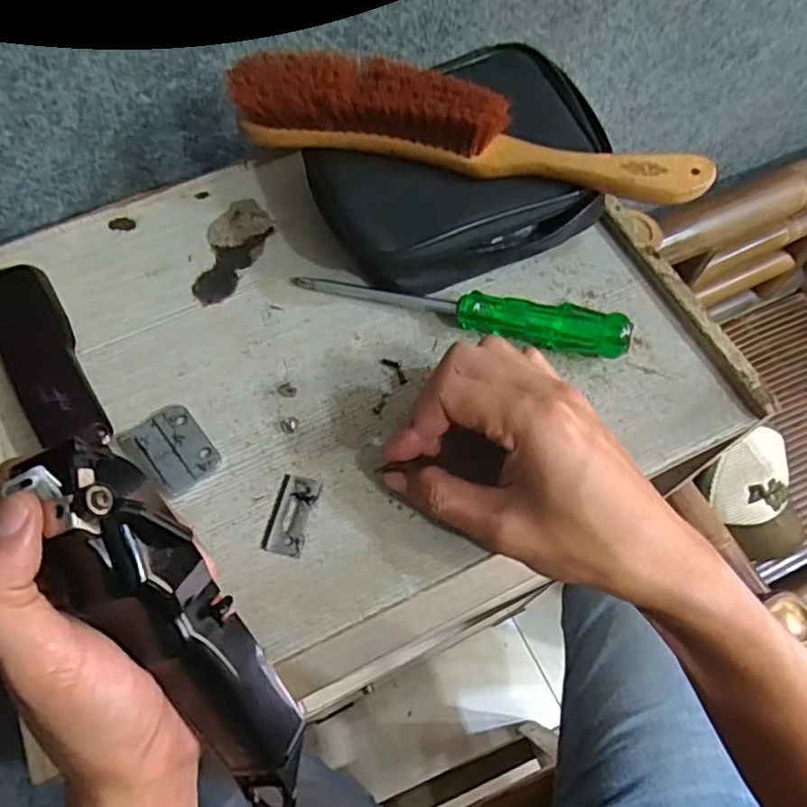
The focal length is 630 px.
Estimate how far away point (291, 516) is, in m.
0.319
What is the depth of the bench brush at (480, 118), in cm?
34.4
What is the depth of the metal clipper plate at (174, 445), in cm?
33.6
